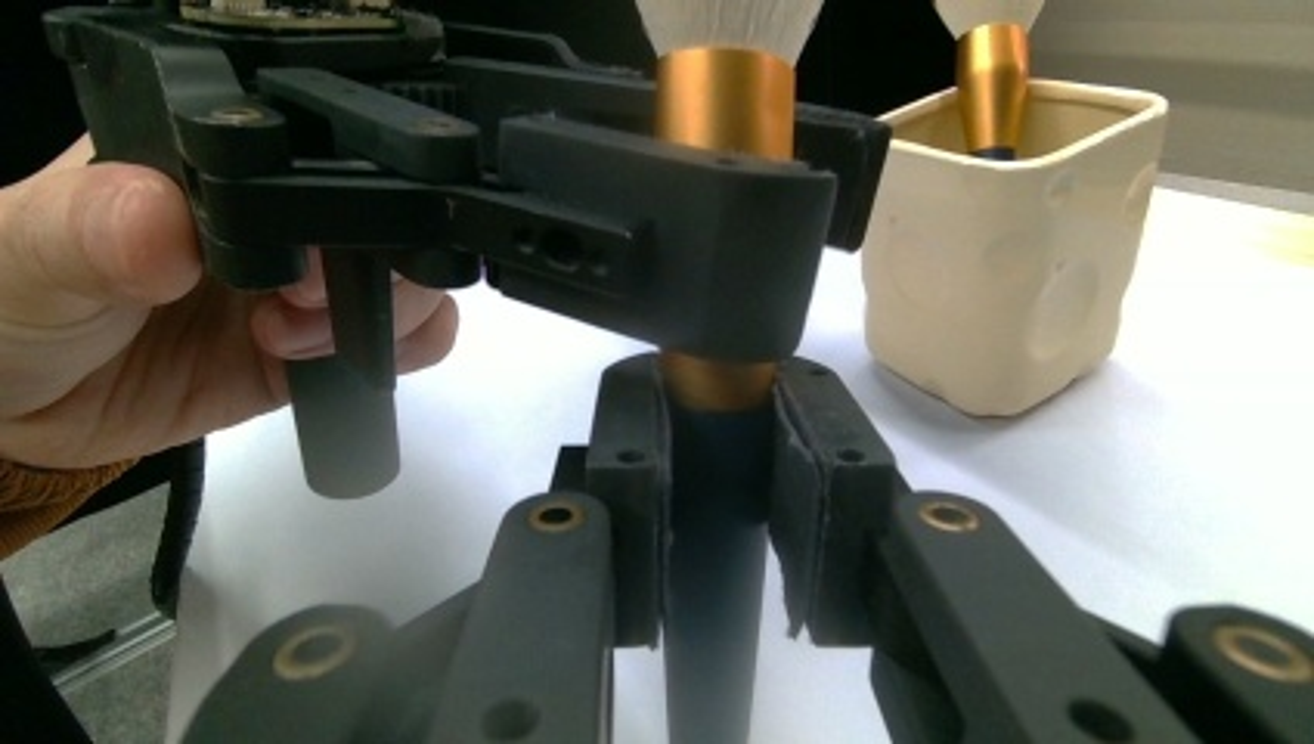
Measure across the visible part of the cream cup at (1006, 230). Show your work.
True span ≈ 13.4 cm
Endpoints: (976, 414), (1032, 81)
Span in pixels = √((1032 - 976)² + (414 - 81)²) = 338 px
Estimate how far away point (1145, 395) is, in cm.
26.5
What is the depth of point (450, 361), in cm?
39.8
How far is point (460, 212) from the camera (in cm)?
8.4
